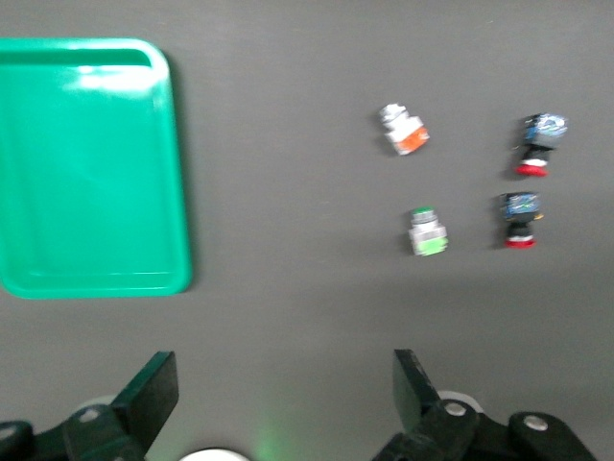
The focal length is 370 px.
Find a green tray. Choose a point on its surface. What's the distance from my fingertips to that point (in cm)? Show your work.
Where the fingertips would meet: at (286, 375), depth ≈ 16.4 cm
Green tray: at (92, 215), depth ≈ 51.7 cm
Ahead = object depth - fingertip depth = 51.7 - 16.4 = 35.3 cm
Right of the fingertips ≈ -29.4 cm
Down from the fingertips ≈ -8.9 cm
Straight-line distance = sqrt(ahead^2 + right^2 + down^2) = sqrt(35.3^2 + (-29.4)^2 + (-8.9)^2) = 46.8 cm
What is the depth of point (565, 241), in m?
0.542
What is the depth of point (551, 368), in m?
0.598
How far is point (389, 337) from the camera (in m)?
0.578
